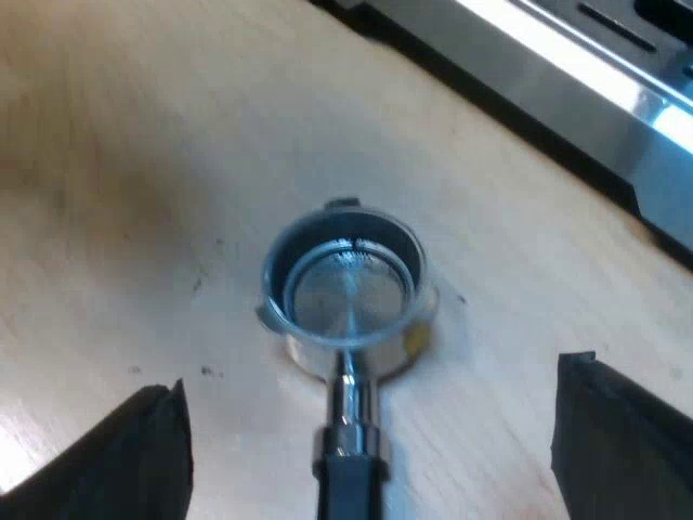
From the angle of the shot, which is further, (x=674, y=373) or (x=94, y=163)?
(x=94, y=163)

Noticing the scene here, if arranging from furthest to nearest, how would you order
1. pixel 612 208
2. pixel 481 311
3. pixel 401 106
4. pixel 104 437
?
pixel 401 106 > pixel 612 208 > pixel 481 311 > pixel 104 437

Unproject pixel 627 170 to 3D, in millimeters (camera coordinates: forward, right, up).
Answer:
(264, 107, 40)

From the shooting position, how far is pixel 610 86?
0.26 metres

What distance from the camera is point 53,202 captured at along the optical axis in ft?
0.96

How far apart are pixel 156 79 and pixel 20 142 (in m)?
0.07

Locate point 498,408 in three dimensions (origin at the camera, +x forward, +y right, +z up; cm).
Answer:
(24.8, 5.3, -5.1)

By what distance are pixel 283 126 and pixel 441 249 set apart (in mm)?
98

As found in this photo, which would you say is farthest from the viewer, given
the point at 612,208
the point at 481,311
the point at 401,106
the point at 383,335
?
the point at 401,106

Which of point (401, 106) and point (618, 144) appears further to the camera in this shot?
point (401, 106)

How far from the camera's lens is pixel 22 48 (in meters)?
0.34

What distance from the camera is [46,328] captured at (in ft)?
0.87

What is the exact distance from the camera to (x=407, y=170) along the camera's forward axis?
302mm

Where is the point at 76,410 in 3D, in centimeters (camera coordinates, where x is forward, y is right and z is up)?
(24.8, -10.4, -5.1)

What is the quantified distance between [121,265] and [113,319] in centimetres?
2.4

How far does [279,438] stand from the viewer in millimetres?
243

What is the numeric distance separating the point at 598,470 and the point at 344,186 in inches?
8.54

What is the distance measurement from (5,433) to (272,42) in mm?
219

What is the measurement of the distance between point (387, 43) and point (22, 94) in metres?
0.18

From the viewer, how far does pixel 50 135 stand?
12.26 inches

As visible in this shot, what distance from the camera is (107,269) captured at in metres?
0.28

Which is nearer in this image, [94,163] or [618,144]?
[618,144]

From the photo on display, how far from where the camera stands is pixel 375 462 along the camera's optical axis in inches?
8.52
